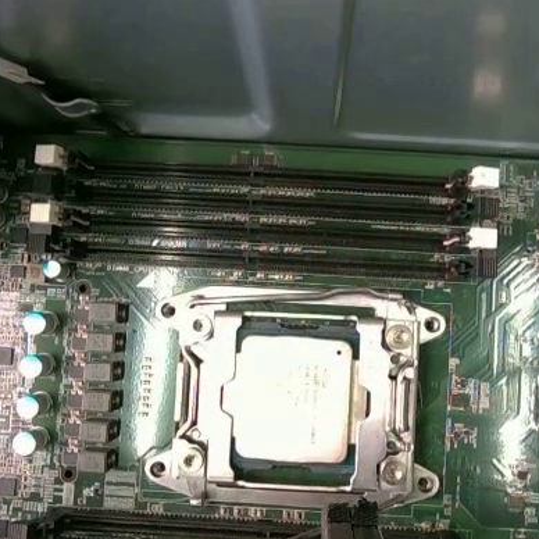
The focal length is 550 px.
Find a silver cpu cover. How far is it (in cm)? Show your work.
Location: (299, 379)
Edge pixels: (179, 391), (414, 401)
Span in pixels = sqrt((414 - 179)^2 + (401 - 391)^2) = 235 px
True span ≈ 8.1 cm
Depth = focal length * true span / span in pixels = 550 * 8.1 / 235 = 19.0 cm
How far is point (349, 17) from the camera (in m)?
0.123
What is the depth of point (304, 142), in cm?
19.9
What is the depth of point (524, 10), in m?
0.116
